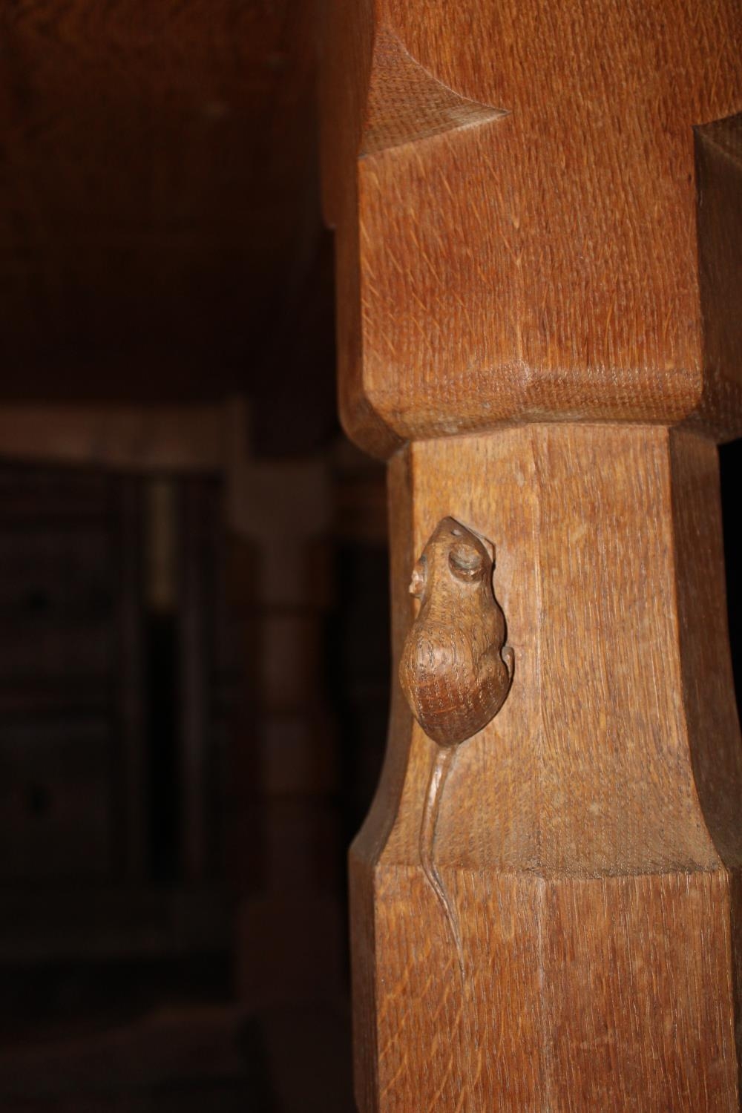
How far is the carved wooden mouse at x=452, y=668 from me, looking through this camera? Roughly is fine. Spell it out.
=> thirty-nine centimetres
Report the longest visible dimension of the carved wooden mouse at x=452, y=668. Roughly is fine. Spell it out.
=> eleven centimetres
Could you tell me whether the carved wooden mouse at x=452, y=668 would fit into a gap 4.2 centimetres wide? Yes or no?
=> yes
